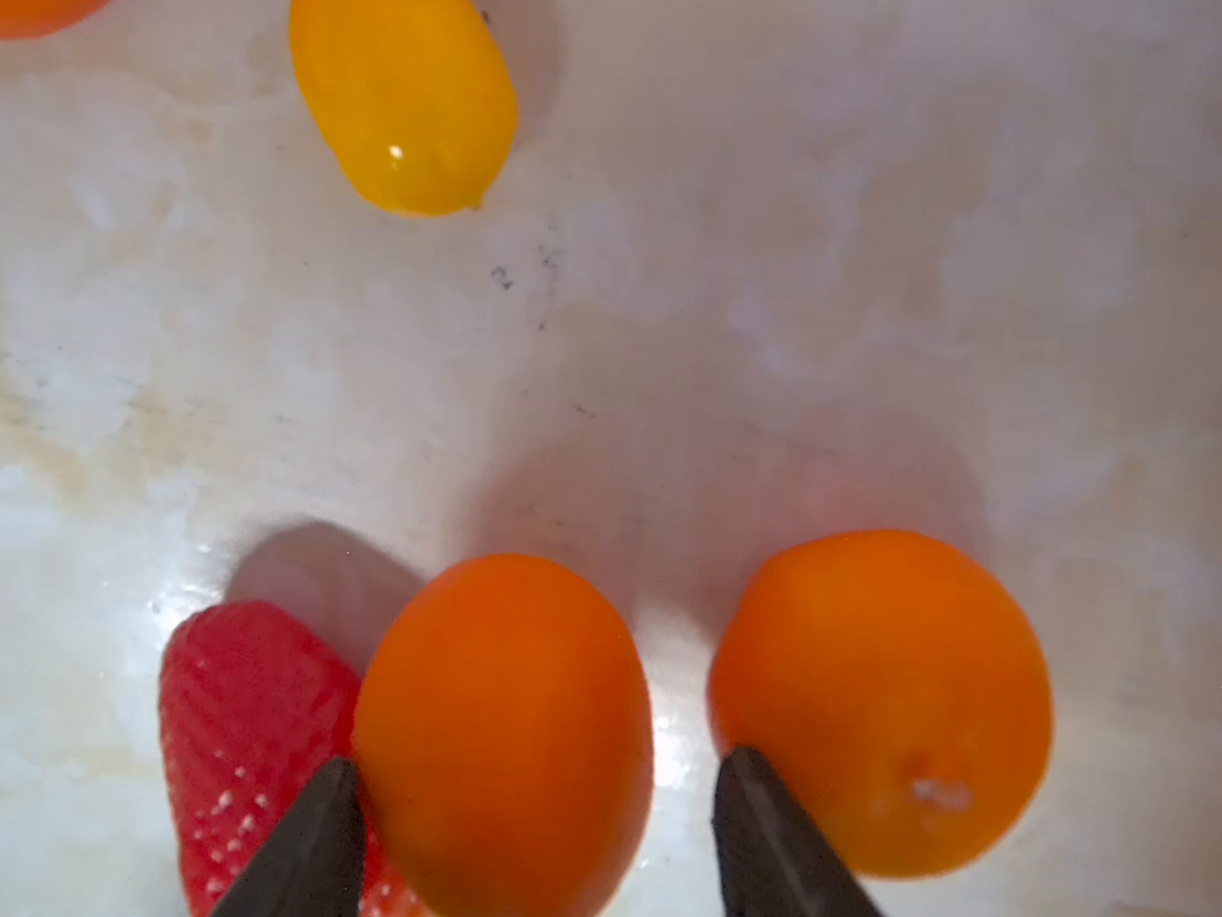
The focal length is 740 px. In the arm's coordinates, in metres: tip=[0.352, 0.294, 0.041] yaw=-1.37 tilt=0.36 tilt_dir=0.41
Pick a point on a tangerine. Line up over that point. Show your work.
Tangerine: at (503, 749)
Where the gripper would land: (546, 804)
Error right in the picture ≈ -0.004 m
Error up in the picture ≈ 0.012 m
Picture right, in the arm's axes = (cos(yaw), sin(yaw)) = (cos(-1.37), sin(-1.37)) = (0.199, -0.980)
Picture up, in the arm's axes = (-sin(yaw), cos(yaw)) = (0.980, 0.199)
Move = error right · picture right + error up · picture up = -0.004 · (0.199, -0.980) + 0.012 · (0.980, 0.199) = (0.011, 0.006) m
Goal = tip + move = (0.352, 0.294) + (0.011, 0.006) = (0.363, 0.300) m
Length of the move = √(0.011² + 0.006²) = 0.013 m
Lined up already (within 0.02 m)? 0.013 < 0.02, so yes
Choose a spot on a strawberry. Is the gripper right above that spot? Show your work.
Strawberry: at (255, 749)
Where the gripper would land: (546, 804)
Error right in the picture ≈ -0.042 m
Error up in the picture ≈ 0.001 m
Picture right, in the arm's axes = (cos(yaw), sin(yaw)) = (cos(-1.37), sin(-1.37)) = (0.199, -0.980)
Picture up, in the arm's axes = (-sin(yaw), cos(yaw)) = (0.980, 0.199)
Move = error right · picture right + error up · picture up = -0.042 · (0.199, -0.980) + 0.001 · (0.980, 0.199) = (-0.007, 0.041) m
Goal = tip + move = (0.352, 0.294) + (-0.007, 0.041) = (0.345, 0.335) m
Length of the move = √((-0.007)² + 0.041²) = 0.042 m
Lined up (within 0.02 m)? 0.042 ≥ 0.02, so no
